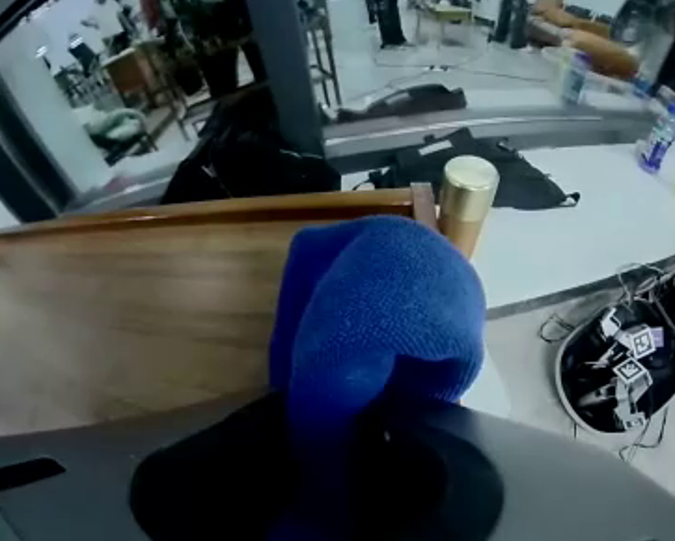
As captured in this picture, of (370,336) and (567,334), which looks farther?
(567,334)

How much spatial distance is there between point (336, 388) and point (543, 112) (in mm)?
1011

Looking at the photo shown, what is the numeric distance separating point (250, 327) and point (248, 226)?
0.236ft

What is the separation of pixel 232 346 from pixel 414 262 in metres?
0.102

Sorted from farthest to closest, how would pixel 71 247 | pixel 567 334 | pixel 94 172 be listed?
pixel 94 172 > pixel 567 334 > pixel 71 247

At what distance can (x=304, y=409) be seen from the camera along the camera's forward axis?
3.34 inches

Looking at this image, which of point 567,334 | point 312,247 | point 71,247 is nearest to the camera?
point 312,247

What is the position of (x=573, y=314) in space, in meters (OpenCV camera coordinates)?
(0.739, 0.148, 0.746)

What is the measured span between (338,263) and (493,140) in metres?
0.656

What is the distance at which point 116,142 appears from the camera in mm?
1064

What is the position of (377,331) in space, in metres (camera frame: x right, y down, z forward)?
(0.011, 0.017, 0.080)

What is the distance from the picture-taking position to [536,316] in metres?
0.770

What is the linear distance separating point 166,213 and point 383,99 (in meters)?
0.793

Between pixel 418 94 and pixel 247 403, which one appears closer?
pixel 247 403

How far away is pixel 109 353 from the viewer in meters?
0.146

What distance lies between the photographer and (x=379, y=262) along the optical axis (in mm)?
92

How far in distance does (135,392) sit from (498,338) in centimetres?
86.4

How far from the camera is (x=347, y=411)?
8.2 centimetres

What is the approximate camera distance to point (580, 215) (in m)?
0.501

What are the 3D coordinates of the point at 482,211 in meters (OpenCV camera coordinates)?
(0.067, -0.026, 0.121)

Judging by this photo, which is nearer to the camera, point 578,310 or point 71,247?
point 71,247

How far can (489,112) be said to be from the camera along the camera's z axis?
68.2cm

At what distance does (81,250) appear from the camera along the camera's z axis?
8.04 inches
